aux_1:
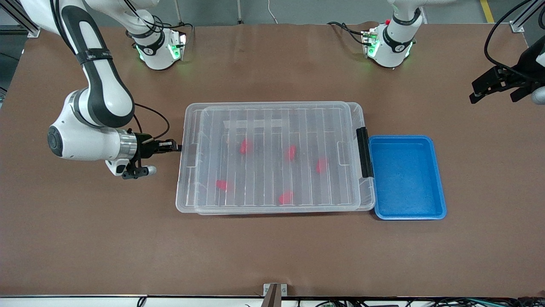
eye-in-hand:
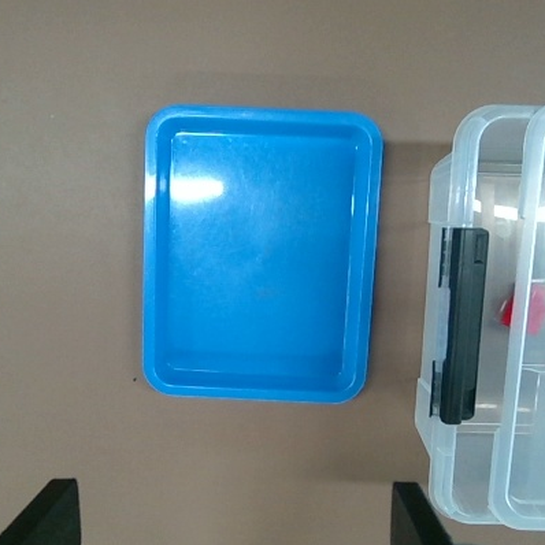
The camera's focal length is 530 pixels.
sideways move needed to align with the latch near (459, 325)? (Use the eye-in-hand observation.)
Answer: Right by 17.9 centimetres
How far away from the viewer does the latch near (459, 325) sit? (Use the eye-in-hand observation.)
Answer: 46.9 centimetres
